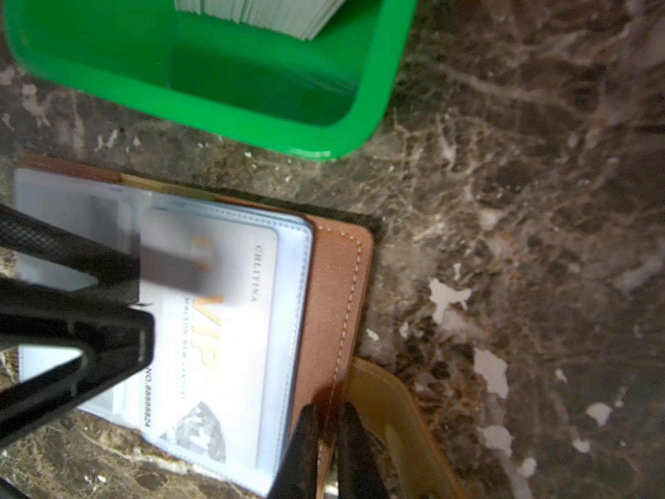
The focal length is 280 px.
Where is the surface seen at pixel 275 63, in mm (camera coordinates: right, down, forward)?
(-19, -56, 92)

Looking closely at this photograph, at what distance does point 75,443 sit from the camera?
13.9 centimetres

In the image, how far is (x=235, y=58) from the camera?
95 mm

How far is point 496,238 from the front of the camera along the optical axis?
0.267 ft

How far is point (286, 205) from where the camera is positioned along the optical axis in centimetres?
9.7

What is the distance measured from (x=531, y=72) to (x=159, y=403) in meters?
0.159

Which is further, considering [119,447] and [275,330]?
[119,447]

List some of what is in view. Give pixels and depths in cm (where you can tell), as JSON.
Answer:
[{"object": "white VIP credit card", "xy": [232, 345], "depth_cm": 9.6}, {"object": "bright green tray", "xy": [188, 86]}]

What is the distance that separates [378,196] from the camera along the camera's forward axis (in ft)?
0.291

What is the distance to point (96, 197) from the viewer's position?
10.7cm

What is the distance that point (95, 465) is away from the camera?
0.447ft

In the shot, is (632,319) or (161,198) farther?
(161,198)

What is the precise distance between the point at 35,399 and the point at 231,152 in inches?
3.19

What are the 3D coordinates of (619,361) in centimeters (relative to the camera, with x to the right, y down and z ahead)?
(7.7, 2.8, 7.6)

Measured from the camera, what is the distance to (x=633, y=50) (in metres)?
0.071

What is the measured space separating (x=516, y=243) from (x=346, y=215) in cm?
4.9

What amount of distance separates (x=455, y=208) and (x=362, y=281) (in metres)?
0.034

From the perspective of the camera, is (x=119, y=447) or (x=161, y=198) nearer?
(x=161, y=198)
